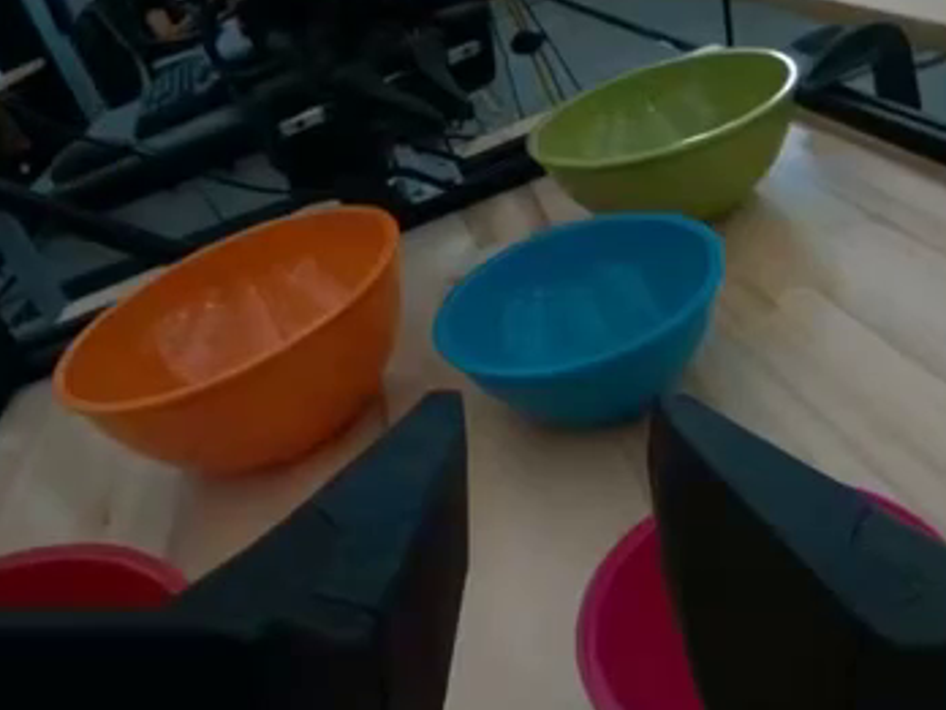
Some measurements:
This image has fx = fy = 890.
Operator: how far is the pink bowl near (642, 629) off the gripper line vertically in the hand cam
[m] No need to be exact. Reply in plain English.
Robot: To bring the jaws onto the pink bowl near (642, 629) vertically in the wrist view, the gripper should travel 0.16 m down.
Operator: What's the horizontal offset of the pink bowl near (642, 629) from the tool tip in this view in m? No need to be exact. Reply in plain English.
Robot: I need to move sideways to line up with the pink bowl near (642, 629), and the move is 0.05 m to the right.
Operator: Is the pink bowl near (642, 629) beyond where the jaws end up after a 0.27 m advance along their pointing direction? Answer yes or no.
Robot: No
